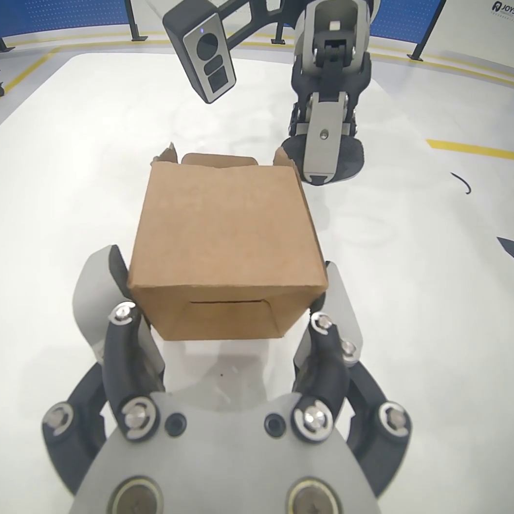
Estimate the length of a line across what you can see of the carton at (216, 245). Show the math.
Actual size ≈ 8.1 cm
Opposite edges: (135, 243), (320, 248)
Size in pixels = √((320 − 135)² + (248 − 243)²) = 185 px
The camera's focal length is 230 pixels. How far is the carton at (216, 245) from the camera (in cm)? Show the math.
Depth = focal length × actual size / size in pixels = 230 × 8.1 / 185 = 10.1 cm
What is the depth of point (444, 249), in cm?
21.3
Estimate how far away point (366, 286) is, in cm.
18.7
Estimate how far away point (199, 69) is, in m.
0.174
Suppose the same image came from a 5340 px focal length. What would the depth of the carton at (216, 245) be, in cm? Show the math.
Depth = focal length × actual size / size in pixels = 5340 × 8.1 / 185 = 233.8 cm
